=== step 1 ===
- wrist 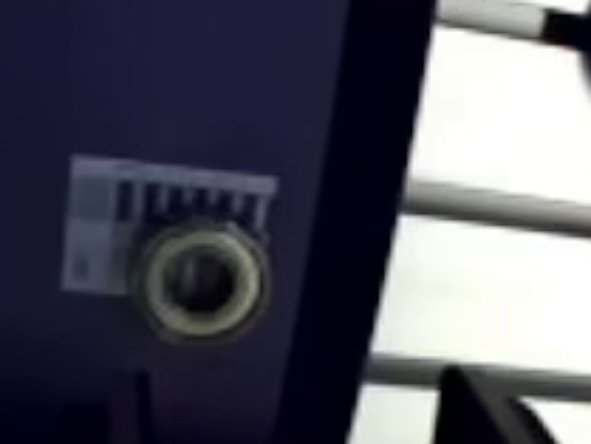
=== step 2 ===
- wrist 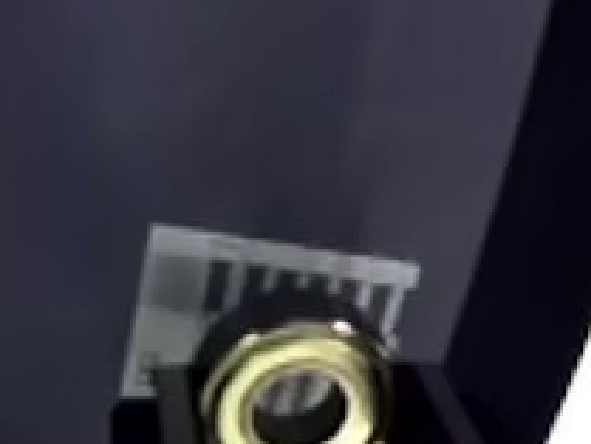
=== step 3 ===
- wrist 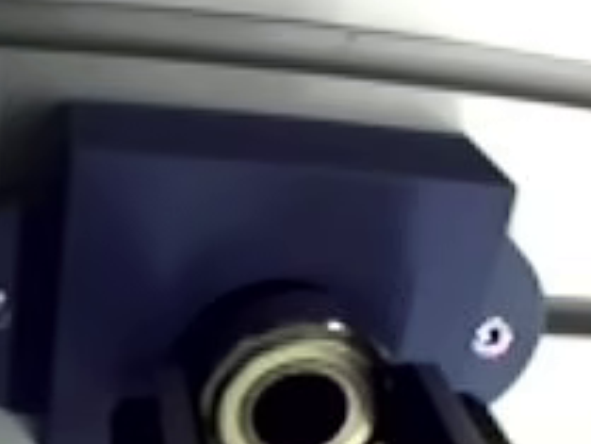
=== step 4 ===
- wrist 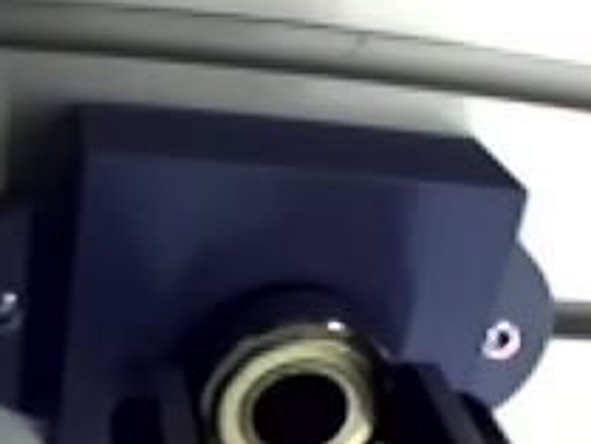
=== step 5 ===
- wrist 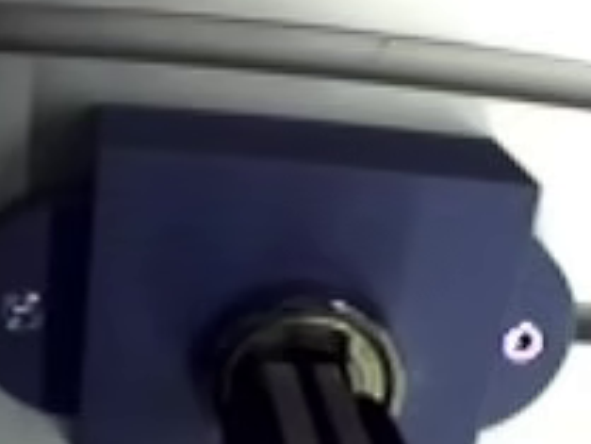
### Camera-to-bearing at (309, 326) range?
7.0 inches

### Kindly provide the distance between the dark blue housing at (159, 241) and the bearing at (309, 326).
1.1 inches

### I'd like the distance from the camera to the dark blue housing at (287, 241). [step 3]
6.9 inches

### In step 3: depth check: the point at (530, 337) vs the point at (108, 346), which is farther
the point at (530, 337)

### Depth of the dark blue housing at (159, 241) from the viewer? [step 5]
6.8 inches

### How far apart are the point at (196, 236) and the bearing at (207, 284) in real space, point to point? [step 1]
0.7 inches

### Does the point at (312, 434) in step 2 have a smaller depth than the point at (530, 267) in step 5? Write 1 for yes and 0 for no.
1

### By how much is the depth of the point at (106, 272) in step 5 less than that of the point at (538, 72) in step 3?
1.3 inches

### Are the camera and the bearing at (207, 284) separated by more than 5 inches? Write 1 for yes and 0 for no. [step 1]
1

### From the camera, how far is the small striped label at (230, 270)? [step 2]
7.6 inches

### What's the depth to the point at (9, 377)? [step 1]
10.9 inches

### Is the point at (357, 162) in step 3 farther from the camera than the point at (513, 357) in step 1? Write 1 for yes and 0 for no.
0

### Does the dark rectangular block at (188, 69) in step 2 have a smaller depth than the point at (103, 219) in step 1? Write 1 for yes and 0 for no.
1

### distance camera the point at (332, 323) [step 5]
7.0 inches

